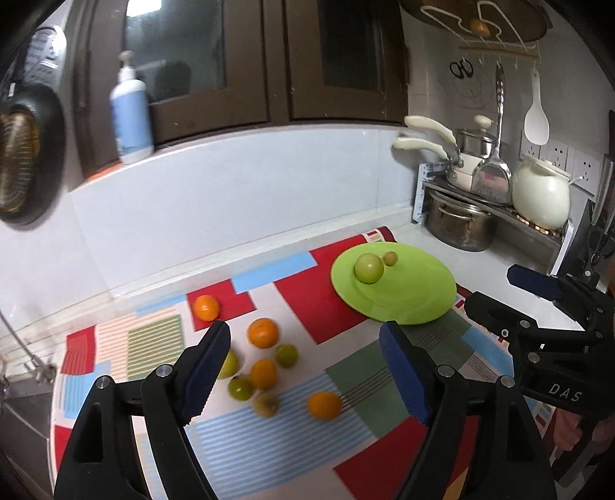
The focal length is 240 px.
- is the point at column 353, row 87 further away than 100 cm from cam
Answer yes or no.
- No.
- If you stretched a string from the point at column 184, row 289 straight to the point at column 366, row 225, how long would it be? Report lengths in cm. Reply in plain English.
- I'd say 39.7 cm.
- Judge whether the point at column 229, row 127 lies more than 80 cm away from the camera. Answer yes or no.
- No.
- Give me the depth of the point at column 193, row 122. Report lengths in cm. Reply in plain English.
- 32.2 cm or so.
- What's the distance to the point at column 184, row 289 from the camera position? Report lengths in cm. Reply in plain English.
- Estimated at 37.3 cm.
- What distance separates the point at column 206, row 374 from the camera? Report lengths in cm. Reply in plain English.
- It's 8.0 cm away.
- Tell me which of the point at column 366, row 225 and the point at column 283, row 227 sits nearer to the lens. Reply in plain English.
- I'd say the point at column 283, row 227.
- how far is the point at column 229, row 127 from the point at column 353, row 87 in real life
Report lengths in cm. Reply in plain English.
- Around 29.5 cm.
